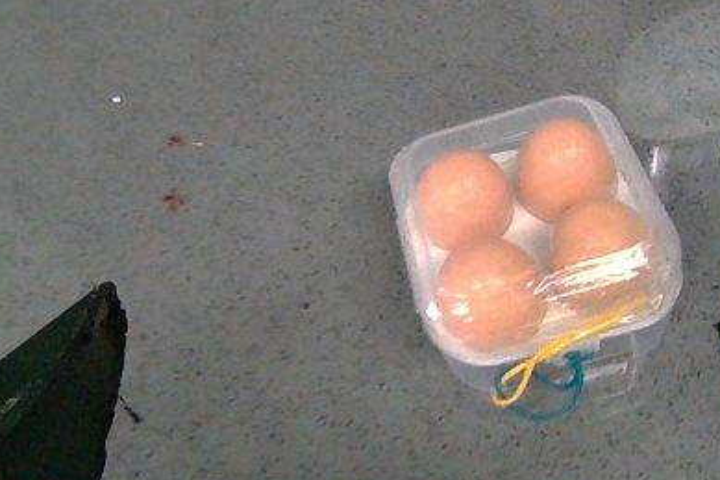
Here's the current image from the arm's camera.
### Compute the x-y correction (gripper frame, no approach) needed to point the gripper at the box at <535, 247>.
6.1 centimeters to the right, then 10.3 centimeters down

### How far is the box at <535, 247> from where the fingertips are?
19.2 centimeters

